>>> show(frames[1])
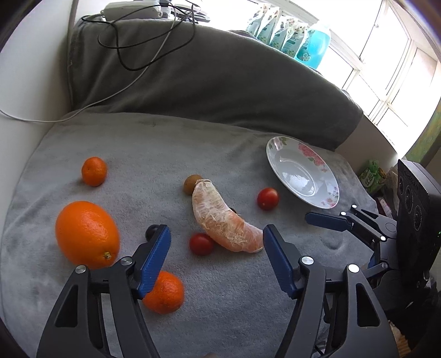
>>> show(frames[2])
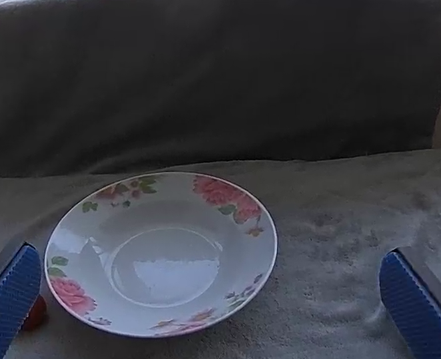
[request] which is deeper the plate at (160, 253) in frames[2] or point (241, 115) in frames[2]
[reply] point (241, 115) in frames[2]
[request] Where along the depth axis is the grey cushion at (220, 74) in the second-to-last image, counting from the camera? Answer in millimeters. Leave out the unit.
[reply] 284
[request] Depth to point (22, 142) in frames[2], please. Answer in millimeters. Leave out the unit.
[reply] 443
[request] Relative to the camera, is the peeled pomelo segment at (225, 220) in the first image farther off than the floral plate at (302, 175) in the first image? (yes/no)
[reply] no
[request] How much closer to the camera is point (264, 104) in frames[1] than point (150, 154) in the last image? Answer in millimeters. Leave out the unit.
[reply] 103
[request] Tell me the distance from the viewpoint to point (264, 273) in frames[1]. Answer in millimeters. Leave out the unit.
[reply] 171
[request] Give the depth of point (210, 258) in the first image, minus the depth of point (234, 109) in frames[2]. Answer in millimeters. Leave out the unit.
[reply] -259
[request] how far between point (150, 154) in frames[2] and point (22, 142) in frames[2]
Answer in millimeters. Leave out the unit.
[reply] 157
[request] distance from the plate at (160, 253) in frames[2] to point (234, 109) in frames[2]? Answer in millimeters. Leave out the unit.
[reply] 176
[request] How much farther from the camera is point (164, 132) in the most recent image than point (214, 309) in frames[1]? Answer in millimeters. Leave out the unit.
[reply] 310
